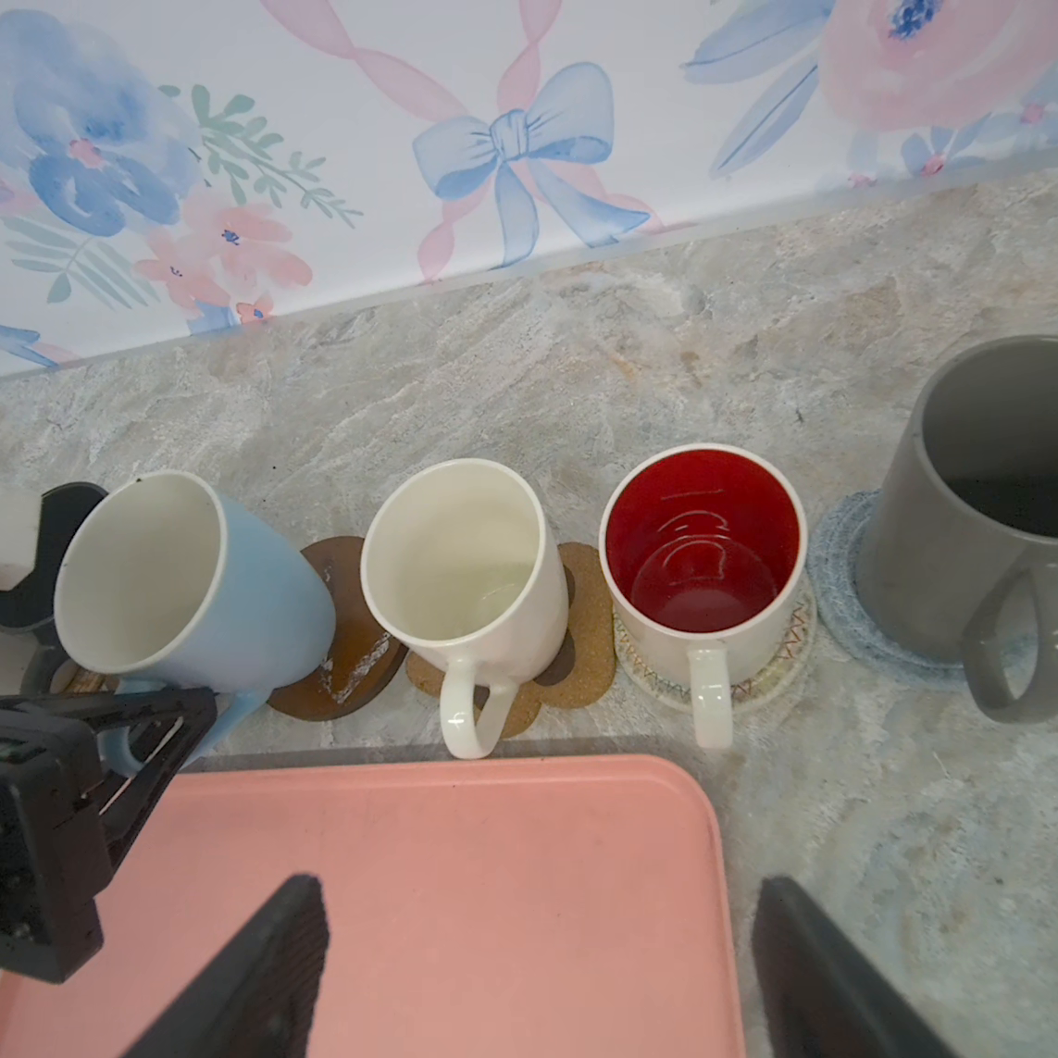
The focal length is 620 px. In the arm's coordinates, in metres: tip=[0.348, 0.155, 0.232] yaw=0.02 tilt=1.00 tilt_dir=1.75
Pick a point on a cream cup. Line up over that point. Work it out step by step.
Cream cup: pixel (465, 568)
Going straight down, the gripper lands at: (667, 931)
Gap right in the picture ≈ -0.086 m
Gap up in the picture ≈ 0.153 m
Picture right, in the arm's axes = (cos(yaw), sin(yaw)) = (cos(0.02), sin(0.02)) = (1.000, 0.020)
Picture up, in the arm's axes = (-sin(yaw), cos(yaw)) = (-0.020, 1.000)
Move = gap right * picture right + gap up * picture up = -0.086 * (1.000, 0.020) + 0.153 * (-0.020, 1.000) = (-0.089, 0.151) m
Goal = tip + move = (0.348, 0.155) + (-0.089, 0.151) = (0.259, 0.306) m
Length of the move = sqrt((-0.089)^2 + 0.151^2) = 0.175 m
Already lined up (within 0.02 m)? 0.175 >= 0.02, so no
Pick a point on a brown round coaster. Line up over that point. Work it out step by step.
Brown round coaster: pixel (342, 655)
Going straight down, the gripper lands at: (667, 931)
Gap right in the picture ≈ -0.181 m
Gap up in the picture ≈ 0.135 m
Picture right, in the arm's axes = (cos(yaw), sin(yaw)) = (cos(0.02), sin(0.02)) = (1.000, 0.020)
Picture up, in the arm's axes = (-sin(yaw), cos(yaw)) = (-0.020, 1.000)
Move = gap right * picture right + gap up * picture up = -0.181 * (1.000, 0.020) + 0.135 * (-0.020, 1.000) = (-0.184, 0.131) m
Goal = tip + move = (0.348, 0.155) + (-0.184, 0.131) = (0.164, 0.286) m
Length of the move = sqrt((-0.184)^2 + 0.131^2) = 0.226 m
Already lined up (within 0.02 m)? 0.226 >= 0.02, so no
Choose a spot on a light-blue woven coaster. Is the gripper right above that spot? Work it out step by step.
Light-blue woven coaster: pixel (841, 578)
Going straight down, the gripper lands at: (667, 931)
Gap right in the picture ≈ 0.104 m
Gap up in the picture ≈ 0.151 m
Picture right, in the arm's axes = (cos(yaw), sin(yaw)) = (cos(0.02), sin(0.02)) = (1.000, 0.020)
Picture up, in the arm's axes = (-sin(yaw), cos(yaw)) = (-0.020, 1.000)
Move = gap right * picture right + gap up * picture up = 0.104 * (1.000, 0.020) + 0.151 * (-0.020, 1.000) = (0.101, 0.153) m
Goal = tip + move = (0.348, 0.155) + (0.101, 0.153) = (0.449, 0.308) m
Length of the move = sqrt(0.101^2 + 0.153^2) = 0.183 m
Lined up (within 0.02 m)? 0.183 >= 0.02, so no
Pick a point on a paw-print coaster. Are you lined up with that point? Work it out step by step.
Paw-print coaster: pixel (586, 616)
Going straight down, the gripper lands at: (667, 931)
Gap right in the picture ≈ -0.033 m
Gap up in the picture ≈ 0.146 m
Picture right, in the arm's axes = (cos(yaw), sin(yaw)) = (cos(0.02), sin(0.02)) = (1.000, 0.020)
Picture up, in the arm's axes = (-sin(yaw), cos(yaw)) = (-0.020, 1.000)
Move = gap right * picture right + gap up * picture up = -0.033 * (1.000, 0.020) + 0.146 * (-0.020, 1.000) = (-0.036, 0.145) m
Goal = tip + move = (0.348, 0.155) + (-0.036, 0.145) = (0.312, 0.300) m
Length of the move = sqrt((-0.036)^2 + 0.145^2) = 0.149 m
Lined up (within 0.02 m)? 0.149 >= 0.02, so no
